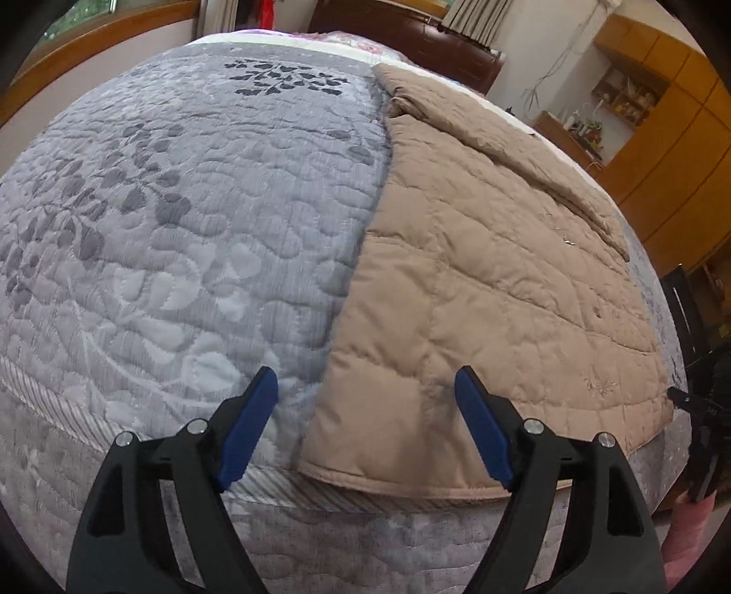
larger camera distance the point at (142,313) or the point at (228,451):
the point at (142,313)
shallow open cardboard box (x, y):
not in view
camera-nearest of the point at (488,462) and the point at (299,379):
the point at (488,462)
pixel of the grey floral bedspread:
(183,206)
